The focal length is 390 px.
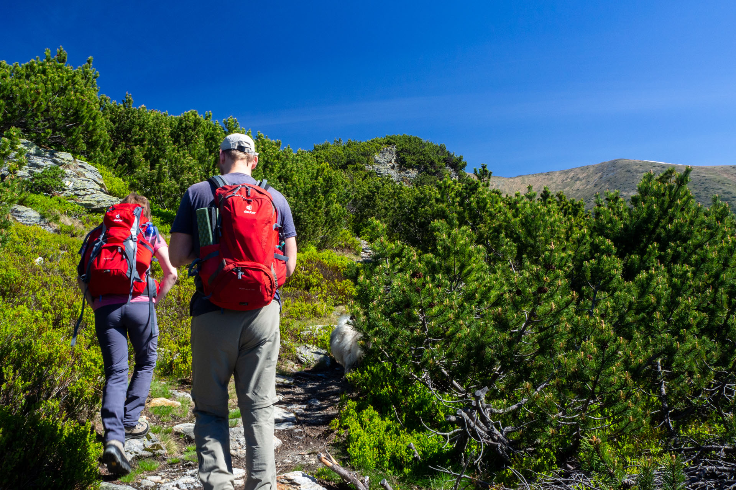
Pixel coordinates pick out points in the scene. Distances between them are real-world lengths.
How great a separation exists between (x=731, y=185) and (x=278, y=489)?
34876 mm

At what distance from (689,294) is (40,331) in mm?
6911

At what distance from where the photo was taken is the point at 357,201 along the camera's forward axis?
21.1 metres

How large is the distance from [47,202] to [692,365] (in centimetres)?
1321

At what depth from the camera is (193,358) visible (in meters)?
2.07

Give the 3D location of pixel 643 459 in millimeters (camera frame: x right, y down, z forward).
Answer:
(1468, 1147, 2082)

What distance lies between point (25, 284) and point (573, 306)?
691 cm

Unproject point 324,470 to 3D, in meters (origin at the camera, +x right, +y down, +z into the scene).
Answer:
(-0.38, 1.95, 3.36)

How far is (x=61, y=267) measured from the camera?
6.49m

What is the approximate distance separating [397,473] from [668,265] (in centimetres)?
451

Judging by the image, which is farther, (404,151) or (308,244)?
(404,151)

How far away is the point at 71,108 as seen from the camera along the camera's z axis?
40.6ft

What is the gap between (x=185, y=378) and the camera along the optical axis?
4.91 metres

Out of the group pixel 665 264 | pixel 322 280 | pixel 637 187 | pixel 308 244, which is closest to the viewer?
pixel 665 264

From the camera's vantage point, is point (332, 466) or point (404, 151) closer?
point (332, 466)

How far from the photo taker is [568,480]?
293 centimetres

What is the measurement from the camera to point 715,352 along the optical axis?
3383 millimetres

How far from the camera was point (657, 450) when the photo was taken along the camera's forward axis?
9.52ft

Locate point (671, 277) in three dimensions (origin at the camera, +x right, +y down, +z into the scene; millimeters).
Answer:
(3619, 386, 4652)

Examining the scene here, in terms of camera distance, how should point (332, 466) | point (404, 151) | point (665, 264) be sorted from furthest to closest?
point (404, 151)
point (665, 264)
point (332, 466)

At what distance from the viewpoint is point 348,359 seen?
5789mm

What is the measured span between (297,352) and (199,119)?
14.6 metres
